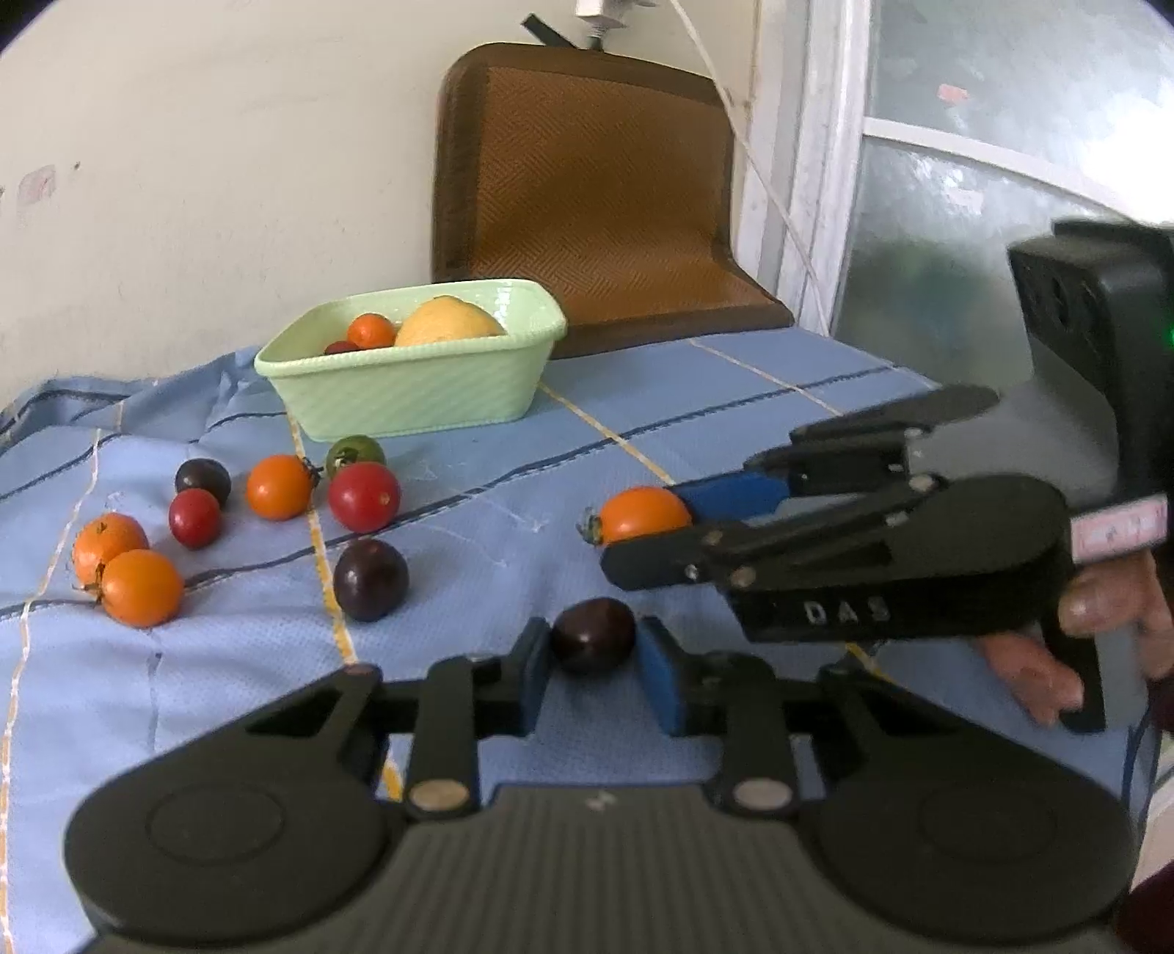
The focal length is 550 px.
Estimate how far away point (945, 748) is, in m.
0.06
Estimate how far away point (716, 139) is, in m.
0.52
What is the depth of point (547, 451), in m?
0.27
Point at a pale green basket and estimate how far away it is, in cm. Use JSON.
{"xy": [381, 392], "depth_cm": 25.6}
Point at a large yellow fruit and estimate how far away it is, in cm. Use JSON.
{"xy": [442, 319], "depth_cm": 26.5}
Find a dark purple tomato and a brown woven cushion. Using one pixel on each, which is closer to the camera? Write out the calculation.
Dark purple tomato: at (593, 634), depth ~ 14.4 cm
Brown woven cushion: at (585, 170), depth ~ 44.6 cm
Comparison: 14.4 < 44.6
Closer: dark purple tomato
